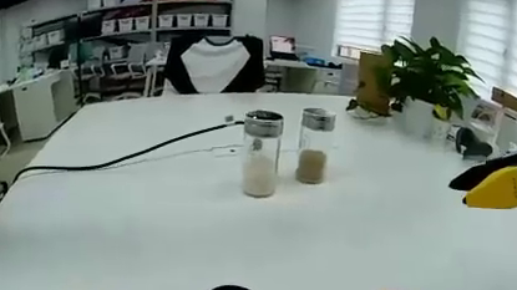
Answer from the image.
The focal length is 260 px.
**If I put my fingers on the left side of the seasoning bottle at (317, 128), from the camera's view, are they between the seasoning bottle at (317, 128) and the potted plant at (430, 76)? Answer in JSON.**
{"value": "no"}

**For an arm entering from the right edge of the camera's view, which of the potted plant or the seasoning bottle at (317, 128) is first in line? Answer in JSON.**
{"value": "the potted plant"}

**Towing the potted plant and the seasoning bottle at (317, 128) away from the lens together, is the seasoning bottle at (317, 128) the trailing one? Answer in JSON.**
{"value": "yes"}

